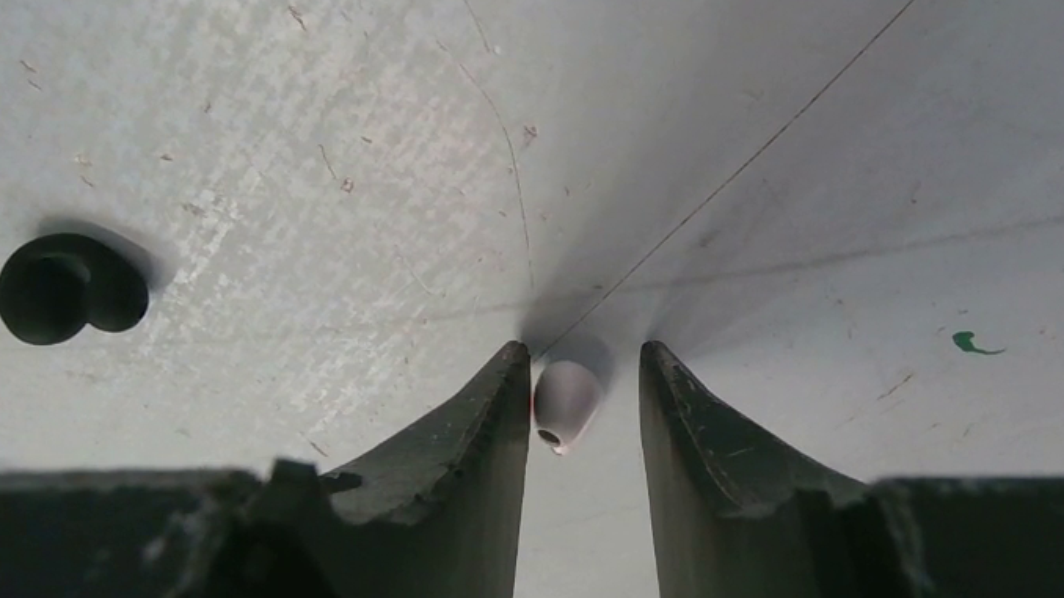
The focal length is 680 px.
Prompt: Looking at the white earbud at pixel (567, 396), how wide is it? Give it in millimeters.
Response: Somewhere near 14 millimeters.

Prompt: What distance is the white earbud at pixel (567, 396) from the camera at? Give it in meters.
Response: 0.149 meters.

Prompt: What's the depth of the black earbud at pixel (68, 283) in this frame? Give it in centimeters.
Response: Roughly 13.9 centimeters.

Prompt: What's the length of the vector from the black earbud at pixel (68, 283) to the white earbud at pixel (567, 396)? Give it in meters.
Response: Looks like 0.107 meters.

